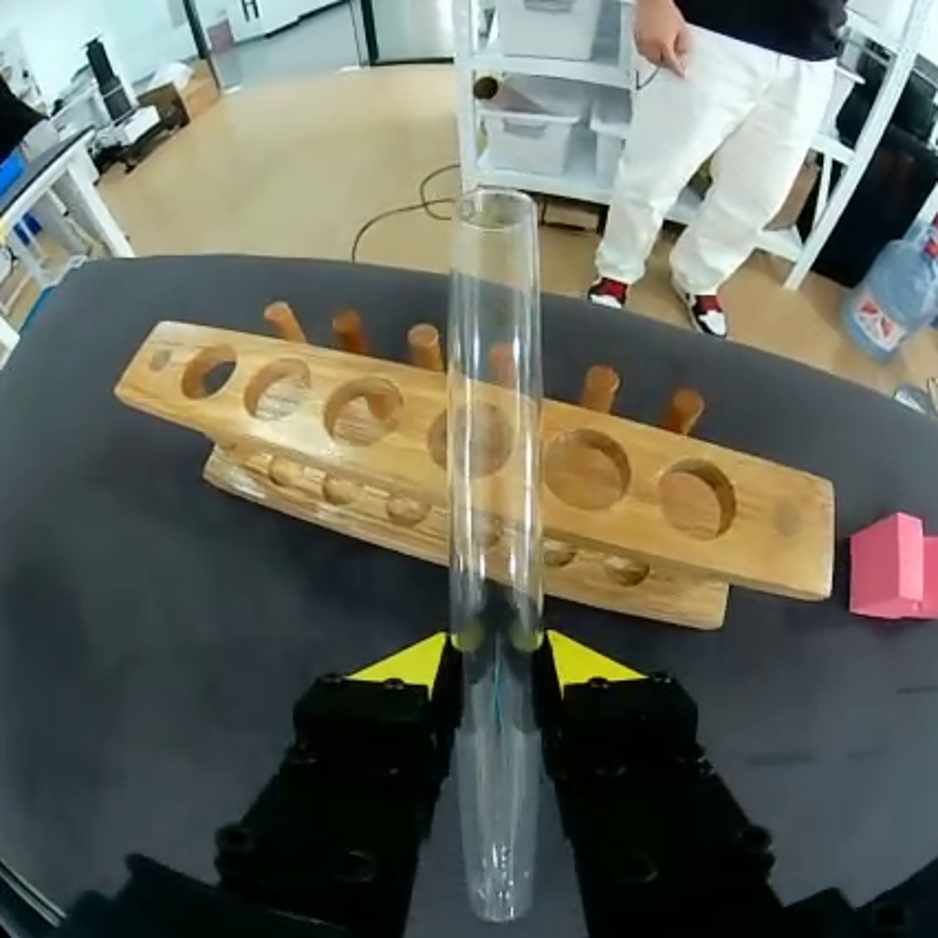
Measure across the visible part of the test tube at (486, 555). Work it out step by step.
Real size ≈ 2.0 cm
Edge pixels: (450, 555), (540, 555)
Size in pixels = 540 − 450 = 90 px
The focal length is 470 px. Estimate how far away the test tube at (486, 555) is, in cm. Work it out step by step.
Depth = focal length × real size ÷ size in pixels = 470 × 2.0 ÷ 90 = 10.4 cm
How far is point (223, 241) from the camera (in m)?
1.43
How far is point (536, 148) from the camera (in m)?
1.15
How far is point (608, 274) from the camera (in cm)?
119.2
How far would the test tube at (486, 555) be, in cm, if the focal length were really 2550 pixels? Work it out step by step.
Depth = focal length × real size ÷ size in pixels = 2550 × 2.0 ÷ 90 = 56.7 cm
